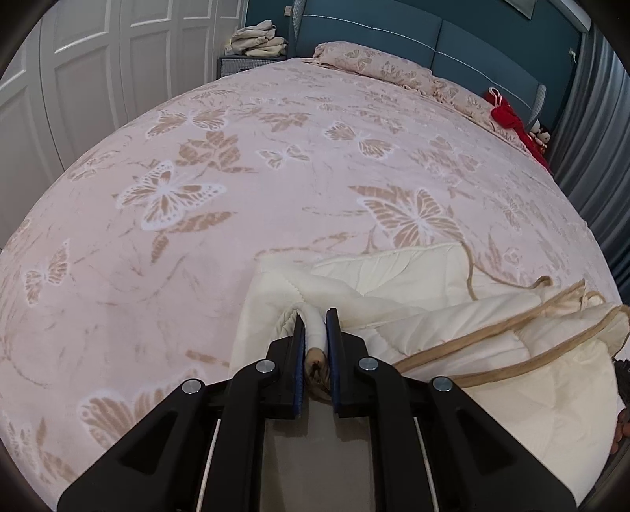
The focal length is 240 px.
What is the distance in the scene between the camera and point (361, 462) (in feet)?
0.33

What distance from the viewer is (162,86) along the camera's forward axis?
32.53 inches

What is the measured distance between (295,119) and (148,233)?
1.030ft

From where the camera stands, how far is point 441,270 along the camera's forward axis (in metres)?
0.20

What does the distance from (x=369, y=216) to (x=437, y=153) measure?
30.4cm

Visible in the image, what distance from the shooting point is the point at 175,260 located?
163 millimetres

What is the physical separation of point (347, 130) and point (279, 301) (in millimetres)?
344

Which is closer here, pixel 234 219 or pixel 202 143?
pixel 234 219

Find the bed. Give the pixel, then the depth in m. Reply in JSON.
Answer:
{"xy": [236, 166], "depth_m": 0.252}

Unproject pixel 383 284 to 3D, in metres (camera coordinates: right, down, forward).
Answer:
(0.051, 0.021, 0.177)

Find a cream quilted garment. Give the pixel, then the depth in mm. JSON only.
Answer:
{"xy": [414, 284], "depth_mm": 186}

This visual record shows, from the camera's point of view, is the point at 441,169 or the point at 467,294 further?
the point at 441,169

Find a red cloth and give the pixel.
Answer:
(508, 114)

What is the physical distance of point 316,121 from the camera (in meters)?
0.38

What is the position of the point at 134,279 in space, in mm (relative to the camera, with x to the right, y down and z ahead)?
(-135, 17, 144)

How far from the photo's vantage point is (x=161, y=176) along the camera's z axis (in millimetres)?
220

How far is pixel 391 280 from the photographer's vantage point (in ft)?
0.60

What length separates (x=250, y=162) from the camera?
261 millimetres

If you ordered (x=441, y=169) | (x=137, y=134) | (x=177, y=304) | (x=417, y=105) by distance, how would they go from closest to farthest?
(x=177, y=304), (x=137, y=134), (x=441, y=169), (x=417, y=105)

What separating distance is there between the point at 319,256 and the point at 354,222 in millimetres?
59
